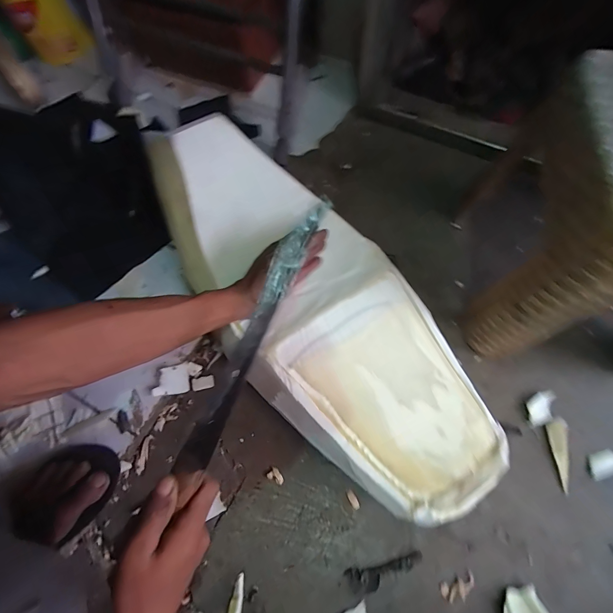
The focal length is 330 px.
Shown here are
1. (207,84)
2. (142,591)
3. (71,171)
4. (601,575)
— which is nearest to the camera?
(142,591)

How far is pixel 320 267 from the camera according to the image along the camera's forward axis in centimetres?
50.3

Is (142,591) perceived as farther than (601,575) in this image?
No

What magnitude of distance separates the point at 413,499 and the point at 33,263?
27.63 inches

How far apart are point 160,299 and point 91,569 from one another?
396 mm

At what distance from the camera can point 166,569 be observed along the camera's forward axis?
290 mm

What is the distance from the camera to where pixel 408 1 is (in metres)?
0.593

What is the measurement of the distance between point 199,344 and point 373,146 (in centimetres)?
53.5

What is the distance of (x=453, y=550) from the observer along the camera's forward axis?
454mm

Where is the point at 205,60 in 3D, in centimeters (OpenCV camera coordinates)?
(-20.6, -50.5, 68.6)

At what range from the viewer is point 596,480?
1.550ft

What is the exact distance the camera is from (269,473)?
1.619 feet

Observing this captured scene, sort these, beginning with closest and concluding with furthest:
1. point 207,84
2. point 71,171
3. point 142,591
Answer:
point 142,591 → point 71,171 → point 207,84

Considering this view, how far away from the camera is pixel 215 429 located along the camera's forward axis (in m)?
0.331

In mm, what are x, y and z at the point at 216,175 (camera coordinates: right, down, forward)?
(-142, -207, 529)

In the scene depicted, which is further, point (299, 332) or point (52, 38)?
point (52, 38)

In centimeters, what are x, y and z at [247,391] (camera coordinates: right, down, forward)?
(-9.3, 13.5, 53.1)

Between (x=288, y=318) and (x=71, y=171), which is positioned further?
(x=71, y=171)

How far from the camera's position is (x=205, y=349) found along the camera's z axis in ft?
1.854

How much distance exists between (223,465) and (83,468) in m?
0.196

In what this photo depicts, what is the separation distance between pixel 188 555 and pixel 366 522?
26.1 cm

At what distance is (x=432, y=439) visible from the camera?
41.4 centimetres

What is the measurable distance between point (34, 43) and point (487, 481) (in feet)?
3.979
